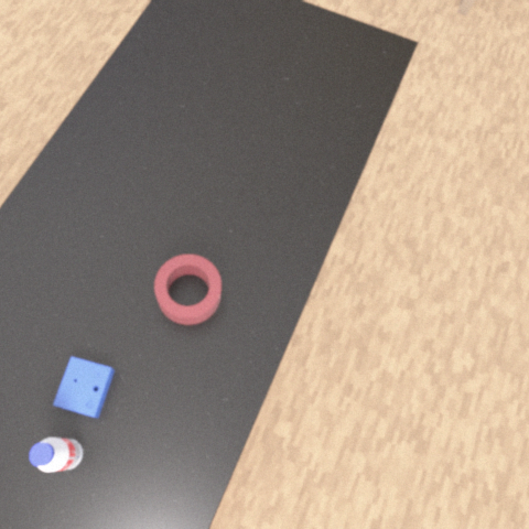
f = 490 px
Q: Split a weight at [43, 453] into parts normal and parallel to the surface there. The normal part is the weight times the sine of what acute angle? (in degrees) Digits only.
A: 90
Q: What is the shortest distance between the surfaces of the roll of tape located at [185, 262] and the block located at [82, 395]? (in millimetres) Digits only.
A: 129
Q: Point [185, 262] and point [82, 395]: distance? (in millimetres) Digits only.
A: 279
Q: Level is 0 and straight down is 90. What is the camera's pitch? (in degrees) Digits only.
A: 68
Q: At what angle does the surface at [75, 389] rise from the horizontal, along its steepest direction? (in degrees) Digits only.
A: 0
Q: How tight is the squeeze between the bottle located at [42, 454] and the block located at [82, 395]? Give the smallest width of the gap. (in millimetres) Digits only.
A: 42
